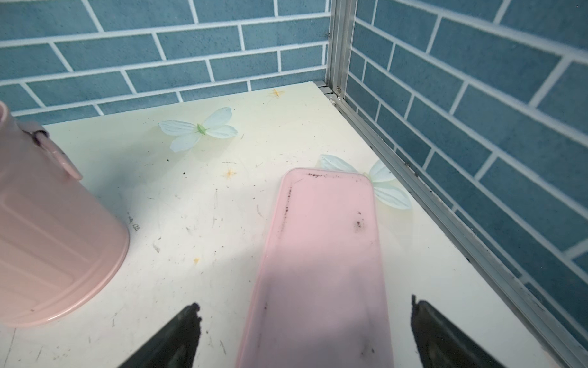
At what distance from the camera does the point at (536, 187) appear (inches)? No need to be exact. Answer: I'd estimate 7 inches.
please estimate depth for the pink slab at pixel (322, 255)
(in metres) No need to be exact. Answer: The pink slab at pixel (322, 255) sits about 0.16 metres away.
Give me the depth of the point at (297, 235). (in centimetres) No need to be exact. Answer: Its depth is about 17 centimetres.
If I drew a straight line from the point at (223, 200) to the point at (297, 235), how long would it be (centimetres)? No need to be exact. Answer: The distance is about 10 centimetres.
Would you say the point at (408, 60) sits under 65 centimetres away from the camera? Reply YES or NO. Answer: YES
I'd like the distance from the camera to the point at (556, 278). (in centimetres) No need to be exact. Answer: 19 centimetres.
